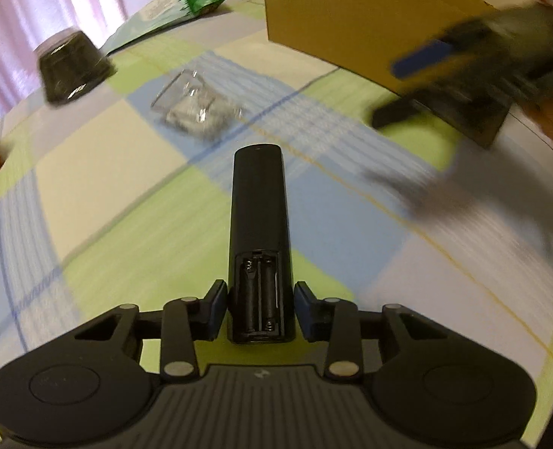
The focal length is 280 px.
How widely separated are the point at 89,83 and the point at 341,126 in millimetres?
362

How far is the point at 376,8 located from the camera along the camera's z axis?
213mm

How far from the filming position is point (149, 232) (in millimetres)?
196

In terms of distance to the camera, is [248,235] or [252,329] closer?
[252,329]

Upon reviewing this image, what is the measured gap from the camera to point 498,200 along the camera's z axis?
203 millimetres

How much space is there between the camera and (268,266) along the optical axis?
0.152 metres

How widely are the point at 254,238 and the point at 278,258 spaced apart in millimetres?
19

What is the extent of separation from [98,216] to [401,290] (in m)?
0.240

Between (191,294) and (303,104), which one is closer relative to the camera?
(191,294)

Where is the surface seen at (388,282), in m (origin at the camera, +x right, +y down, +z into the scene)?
(0.073, 0.038, 0.172)

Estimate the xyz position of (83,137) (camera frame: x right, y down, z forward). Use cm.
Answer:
(-22.4, -10.1, 26.0)

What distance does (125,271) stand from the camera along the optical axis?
7.07 inches

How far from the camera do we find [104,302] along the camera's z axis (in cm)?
16.7

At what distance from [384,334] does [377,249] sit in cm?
10.5

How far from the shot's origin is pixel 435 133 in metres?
0.247

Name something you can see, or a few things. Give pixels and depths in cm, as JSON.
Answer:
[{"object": "remote", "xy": [259, 220], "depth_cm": 16.7}, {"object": "checked cloth", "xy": [117, 190], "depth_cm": 21.8}]

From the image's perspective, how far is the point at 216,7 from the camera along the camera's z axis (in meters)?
0.443
